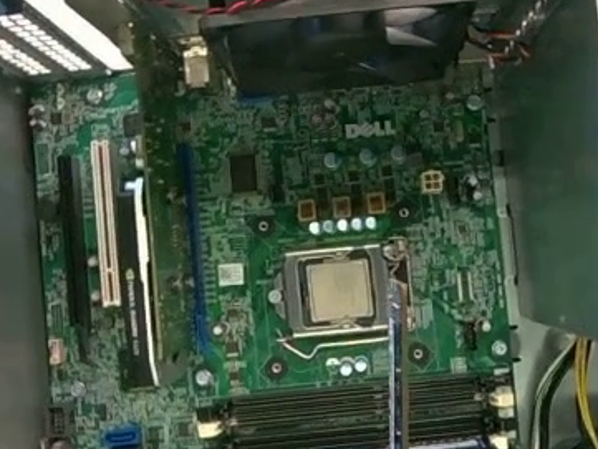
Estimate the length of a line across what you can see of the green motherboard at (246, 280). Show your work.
Actual size ≈ 24.1 cm
Opposite edges: (46, 291), (502, 267)
Size in pixels = √((502 − 46)² + (291 − 267)²) = 457 px
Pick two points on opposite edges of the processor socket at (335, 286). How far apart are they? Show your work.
Actual size ≈ 4.4 cm
Opposite edges: (333, 249), (338, 333)
Size in pixels = √((338 − 333)² + (333 − 249)²) = 84 px
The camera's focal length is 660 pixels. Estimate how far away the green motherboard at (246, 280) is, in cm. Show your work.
Distance = focal length × actual size ÷ size in pixels = 660 × 24.1 ÷ 457 = 34.8 cm
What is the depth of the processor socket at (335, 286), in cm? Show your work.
Distance = focal length × actual size ÷ size in pixels = 660 × 4.4 ÷ 84 = 34.6 cm
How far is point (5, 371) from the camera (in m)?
0.307
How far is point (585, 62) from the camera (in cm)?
22.7
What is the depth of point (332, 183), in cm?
34.9
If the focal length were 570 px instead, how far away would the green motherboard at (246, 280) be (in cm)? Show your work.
Distance = focal length × actual size ÷ size in pixels = 570 × 24.1 ÷ 457 = 30.1 cm
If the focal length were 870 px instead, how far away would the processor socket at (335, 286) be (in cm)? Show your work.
Distance = focal length × actual size ÷ size in pixels = 870 × 4.4 ÷ 84 = 45.6 cm
